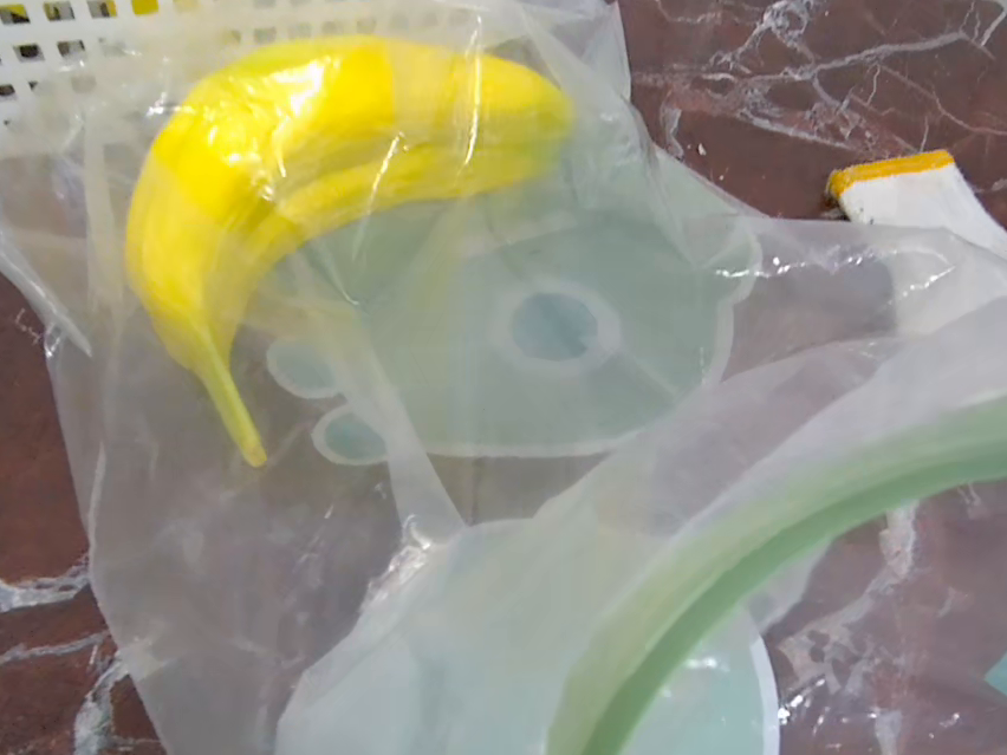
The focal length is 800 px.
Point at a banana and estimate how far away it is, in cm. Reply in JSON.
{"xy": [311, 149], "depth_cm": 22.7}
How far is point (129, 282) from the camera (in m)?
0.221
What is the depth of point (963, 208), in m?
0.346
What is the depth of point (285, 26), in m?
0.239
